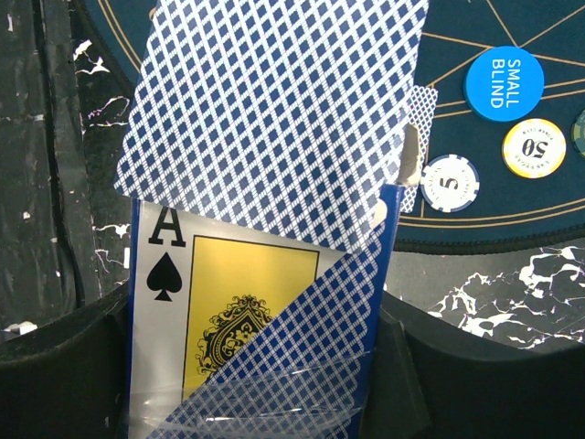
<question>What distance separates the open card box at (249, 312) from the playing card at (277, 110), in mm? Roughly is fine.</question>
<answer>About 50 millimetres</answer>
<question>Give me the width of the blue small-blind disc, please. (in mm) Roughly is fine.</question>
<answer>About 51 millimetres</answer>
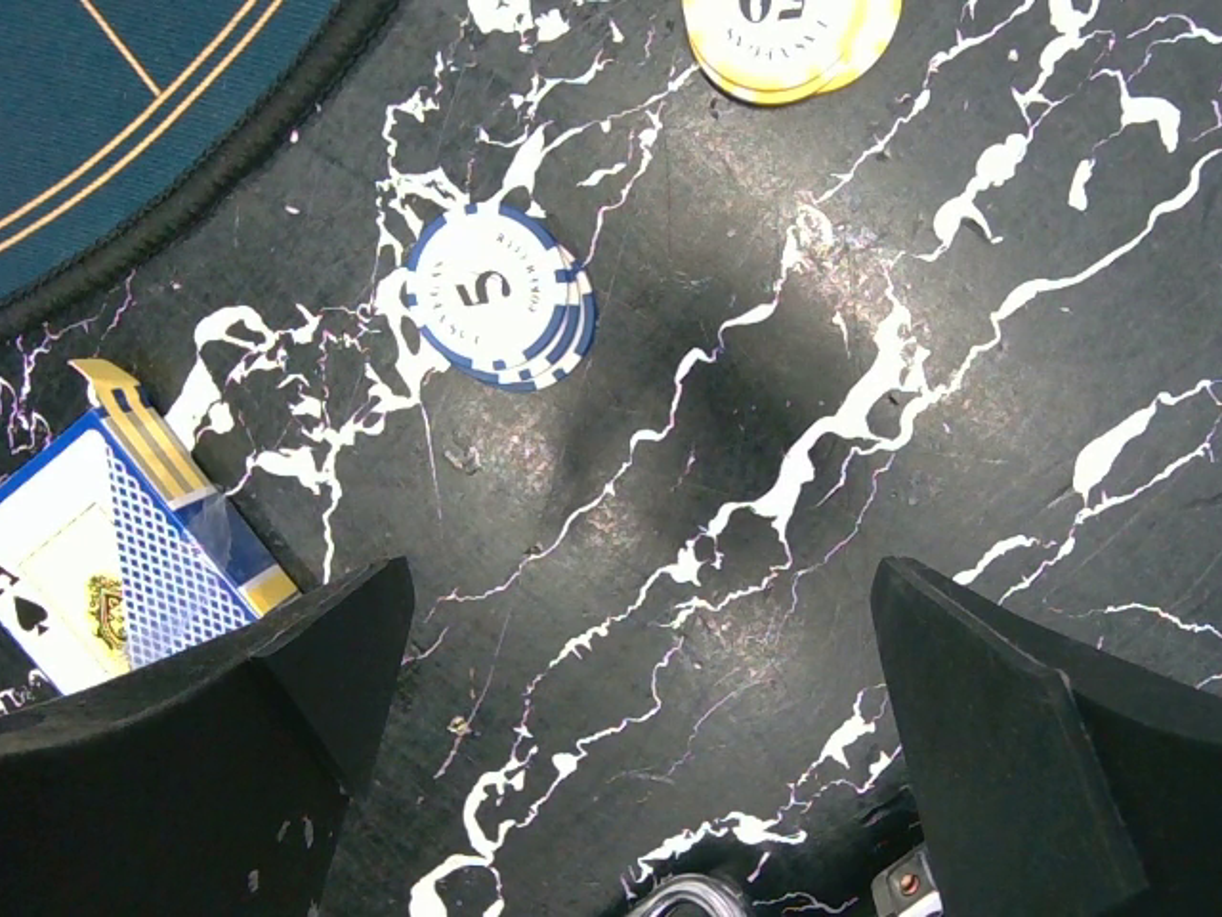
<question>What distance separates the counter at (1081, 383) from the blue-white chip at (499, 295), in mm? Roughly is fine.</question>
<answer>About 144 millimetres</answer>
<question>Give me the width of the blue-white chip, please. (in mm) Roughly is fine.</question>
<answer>About 39 millimetres</answer>
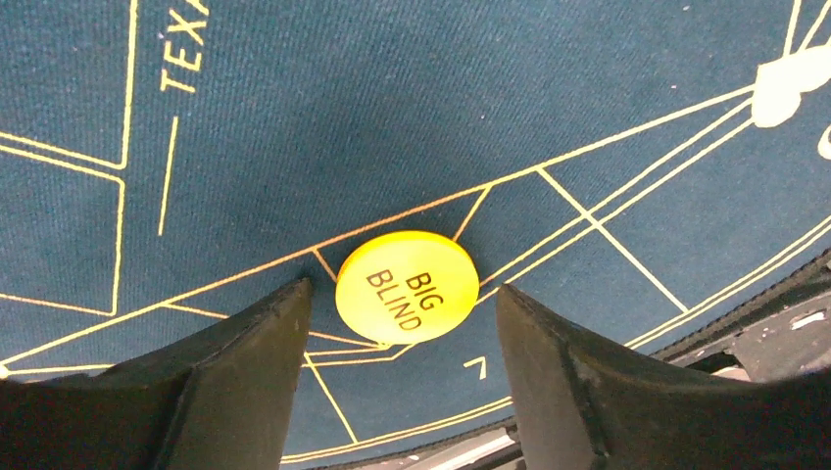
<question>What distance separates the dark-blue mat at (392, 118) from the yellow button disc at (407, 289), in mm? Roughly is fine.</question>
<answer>About 59 millimetres</answer>
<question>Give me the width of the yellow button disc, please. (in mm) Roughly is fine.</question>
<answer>About 50 millimetres</answer>
